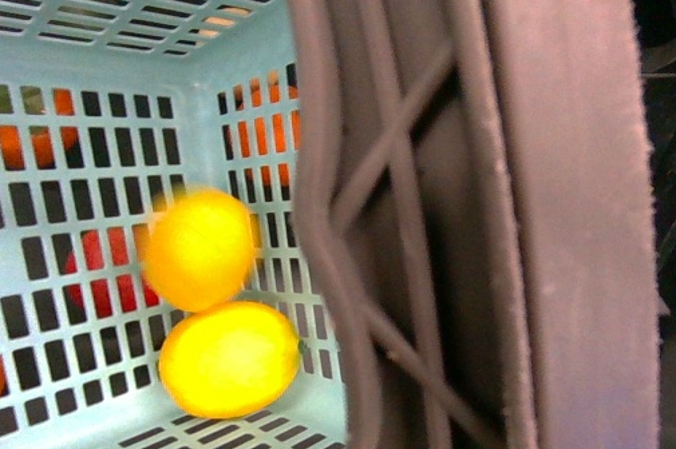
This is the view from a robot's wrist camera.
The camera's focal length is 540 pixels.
If the red fruit at [93, 251] and the lemon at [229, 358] swapped places, which one would move rightward in the picture, the red fruit at [93, 251] or the lemon?
the red fruit

Suppose the red fruit at [93, 251] was accidentally set down in the lemon's spot. To return it, should it go left or right in this view?
left

Taking image rows numbered from the top, is the row of the red fruit at [93, 251] minus the row of the lemon positive or negative?
negative

